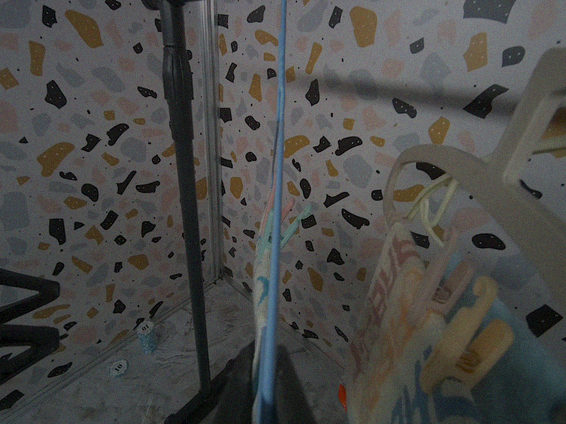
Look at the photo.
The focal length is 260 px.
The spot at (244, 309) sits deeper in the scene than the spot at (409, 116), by 357 mm.
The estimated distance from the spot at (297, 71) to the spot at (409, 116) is 229 mm.
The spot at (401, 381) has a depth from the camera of 202 mm.
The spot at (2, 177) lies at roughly 430 mm from the camera.
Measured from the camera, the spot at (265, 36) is 545 mm away.
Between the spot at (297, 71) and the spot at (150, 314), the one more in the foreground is the spot at (297, 71).
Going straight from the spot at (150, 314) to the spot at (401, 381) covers 778 mm.
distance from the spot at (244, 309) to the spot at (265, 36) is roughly 677 mm
